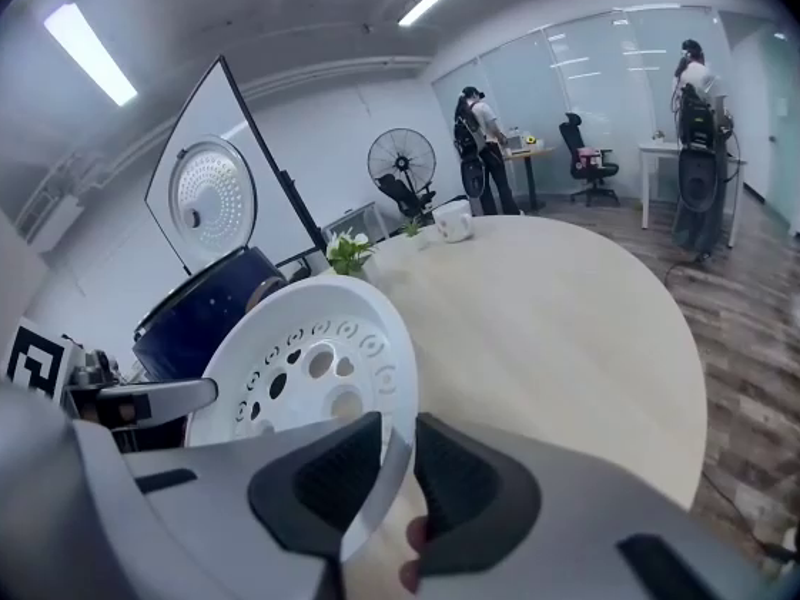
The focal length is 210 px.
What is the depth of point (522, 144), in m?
2.041
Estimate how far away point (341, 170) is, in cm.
280.0
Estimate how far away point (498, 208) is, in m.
2.253
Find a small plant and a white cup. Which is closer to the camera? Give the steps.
Small plant: at (345, 252), depth: about 43.3 cm
White cup: at (454, 217), depth: about 49.4 cm
Comparison: 43.3 < 49.4
Closer: small plant
